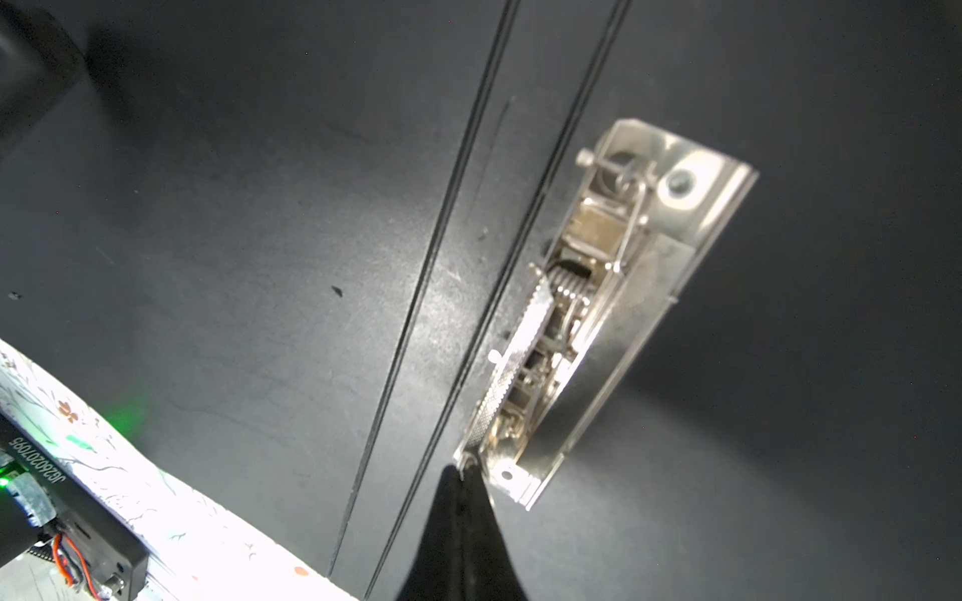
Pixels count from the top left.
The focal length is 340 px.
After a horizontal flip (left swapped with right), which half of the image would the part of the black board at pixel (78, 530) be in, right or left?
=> Right.
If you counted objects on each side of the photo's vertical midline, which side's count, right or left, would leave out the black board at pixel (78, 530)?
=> Right.
